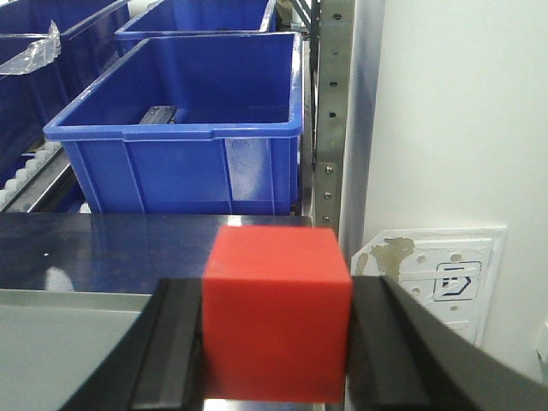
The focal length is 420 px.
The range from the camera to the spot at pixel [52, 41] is 0.816 m.
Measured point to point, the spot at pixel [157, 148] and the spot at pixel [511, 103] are 0.584 m apart.
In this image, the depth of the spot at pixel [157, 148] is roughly 0.573 m.
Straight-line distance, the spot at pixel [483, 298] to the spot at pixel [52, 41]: 1.012 m.
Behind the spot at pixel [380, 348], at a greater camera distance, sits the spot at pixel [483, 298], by 0.801 m.
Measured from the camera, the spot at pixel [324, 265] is 0.093 m away.
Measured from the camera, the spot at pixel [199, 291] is 0.109 m away.
